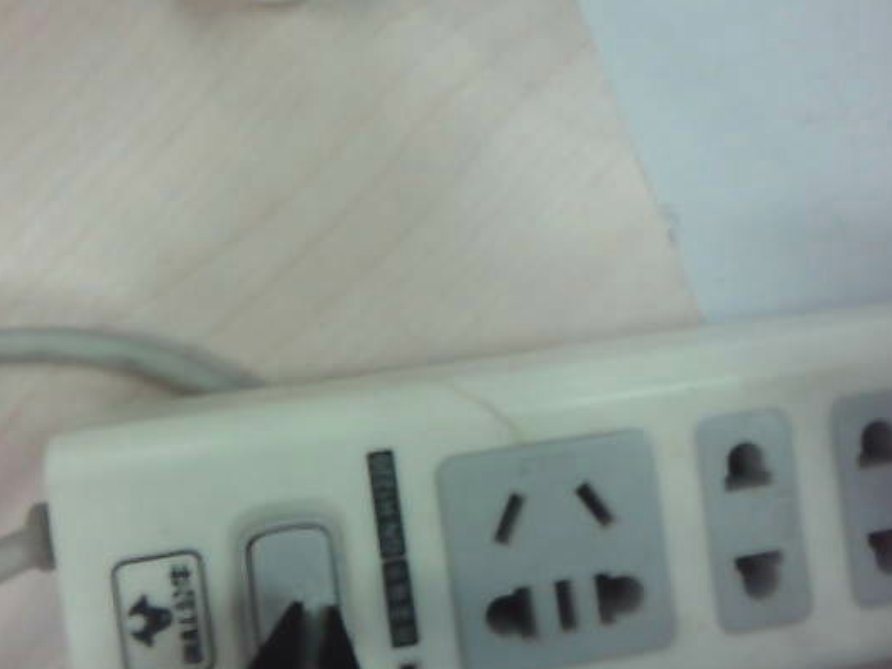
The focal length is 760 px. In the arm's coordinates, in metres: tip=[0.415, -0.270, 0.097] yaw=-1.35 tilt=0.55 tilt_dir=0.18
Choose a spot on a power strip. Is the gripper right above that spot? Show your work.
Power strip: pixel (612, 527)
Going straight down, the gripper lands at: (321, 575)
Offset right in the image ≈ 0.044 m
Offset up in the image ≈ 0.006 m
Image right, in the arm's axes = (cos(yaw), sin(yaw)) = (cos(-1.35), sin(-1.35)) = (0.219, -0.976)
Image up, in the arm's axes = (-sin(yaw), cos(yaw)) = (0.976, 0.219)
Move = offset right × image right + offset up × image up = 0.044 × (0.219, -0.976) + 0.006 × (0.976, 0.219) = (0.015, -0.042) m
Target = tip + move = (0.415, -0.270) + (0.015, -0.042) = (0.430, -0.312) m
Length of the move = √(0.015² + (-0.042)²) = 0.045 m
Lined up (within 0.02 m)? 0.045 ≥ 0.02, so no
